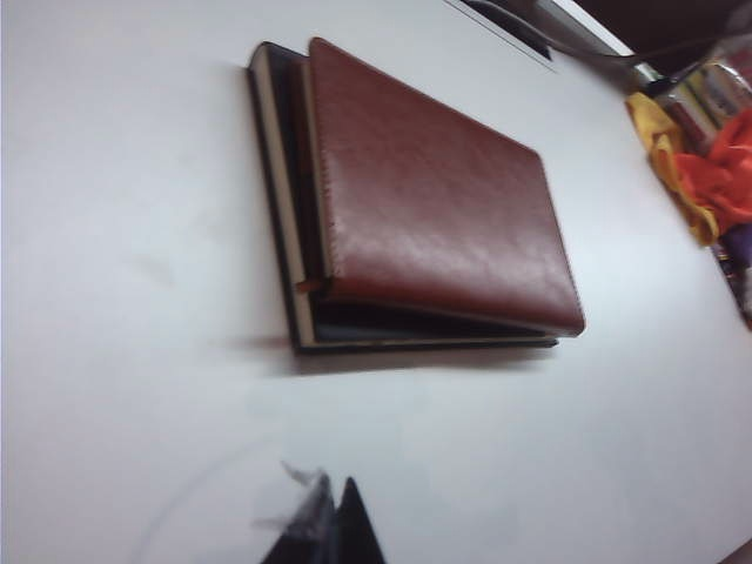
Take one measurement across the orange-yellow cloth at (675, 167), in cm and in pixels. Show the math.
Physical span ≈ 24.5 cm
Edges: (641, 93), (710, 243)
Span in pixels = √((710 − 641)² + (243 − 93)²) = 165 px
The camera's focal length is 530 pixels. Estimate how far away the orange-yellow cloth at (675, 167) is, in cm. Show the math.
Distance = focal length × physical span / span in pixels = 530 × 24.5 / 165 = 78.7 cm
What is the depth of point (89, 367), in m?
0.20
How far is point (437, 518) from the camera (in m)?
0.28
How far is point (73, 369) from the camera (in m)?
0.20
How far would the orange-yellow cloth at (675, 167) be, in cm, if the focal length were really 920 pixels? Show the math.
Distance = focal length × physical span / span in pixels = 920 × 24.5 / 165 = 136.6 cm
